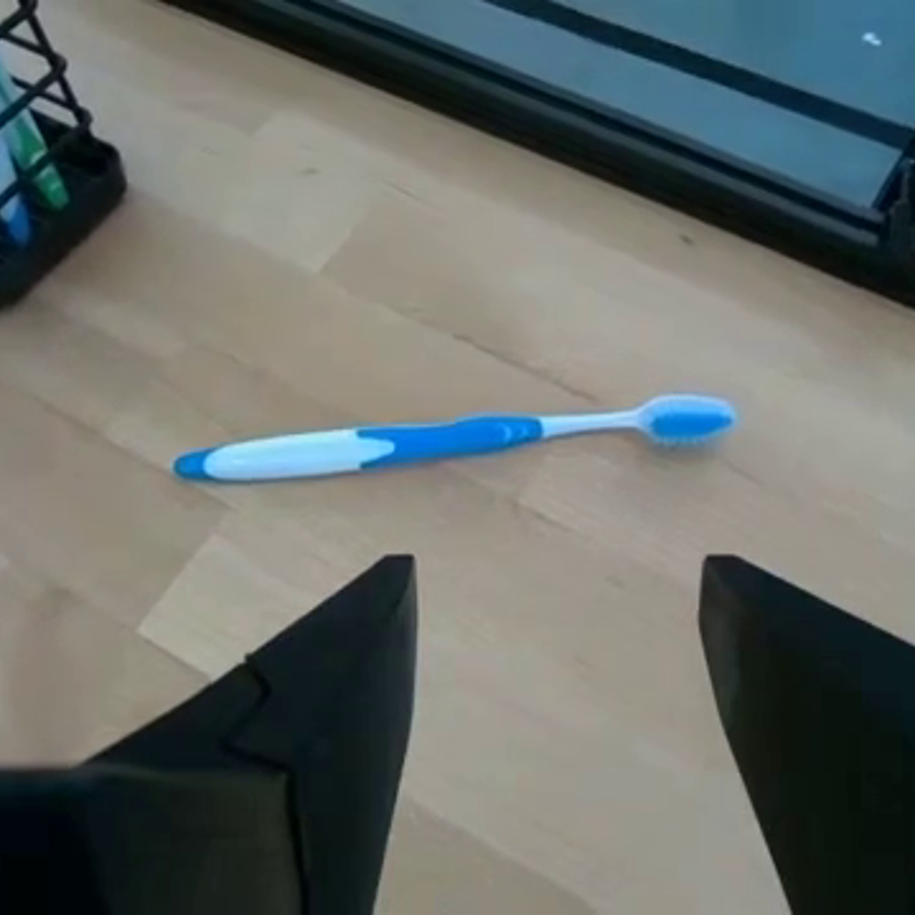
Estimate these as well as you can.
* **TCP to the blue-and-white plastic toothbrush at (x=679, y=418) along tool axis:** 16 centimetres.
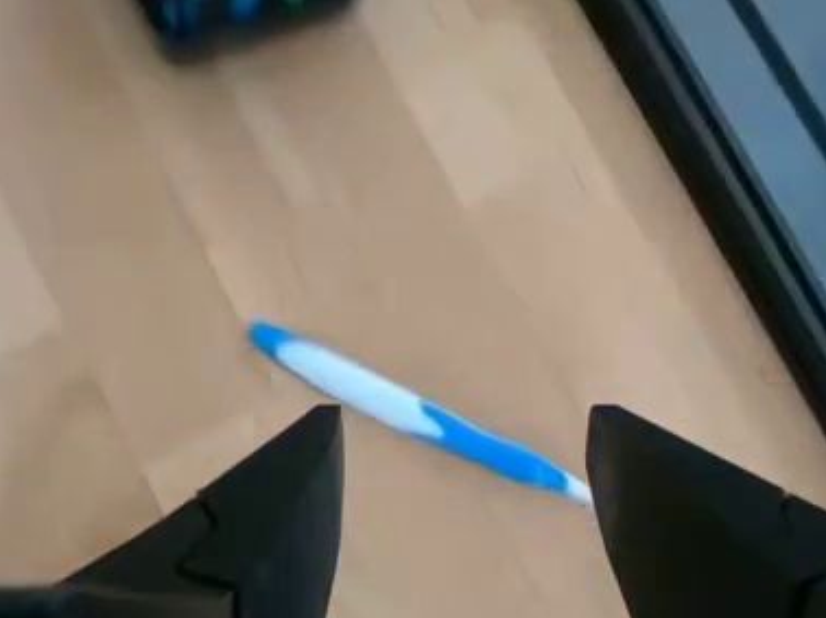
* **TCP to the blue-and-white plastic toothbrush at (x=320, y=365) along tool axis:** 11 centimetres.
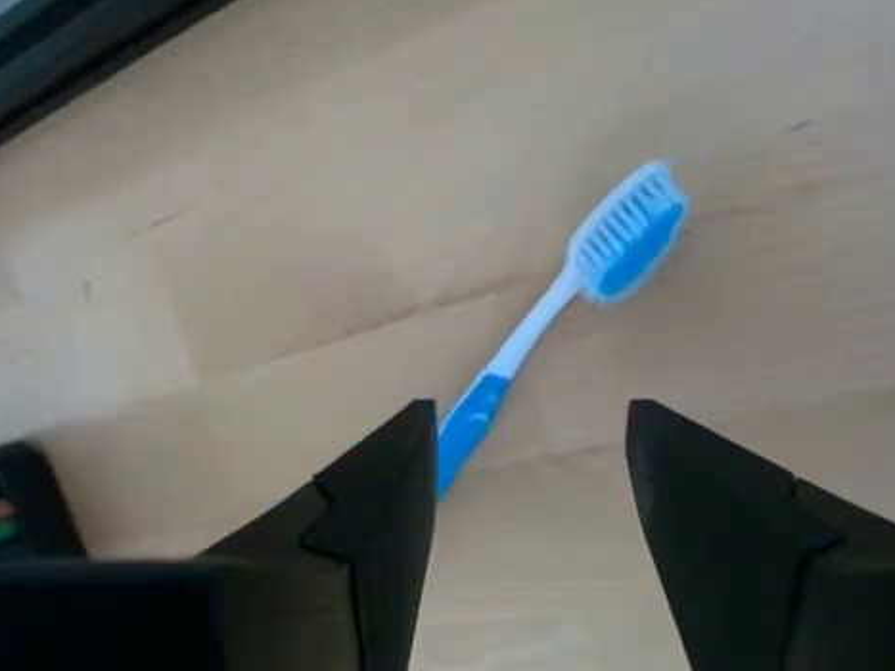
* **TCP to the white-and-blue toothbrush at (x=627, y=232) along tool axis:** 4 centimetres.
